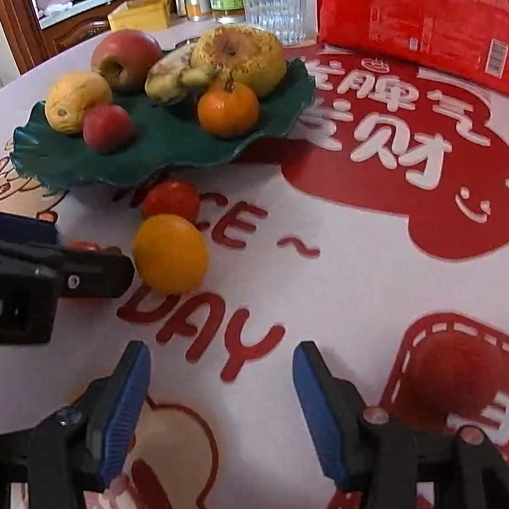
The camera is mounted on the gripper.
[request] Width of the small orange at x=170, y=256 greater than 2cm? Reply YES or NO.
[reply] YES
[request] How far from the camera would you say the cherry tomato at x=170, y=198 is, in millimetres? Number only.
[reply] 160
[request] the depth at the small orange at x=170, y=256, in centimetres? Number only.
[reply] 13.5
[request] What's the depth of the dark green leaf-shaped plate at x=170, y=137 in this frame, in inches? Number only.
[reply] 8.8
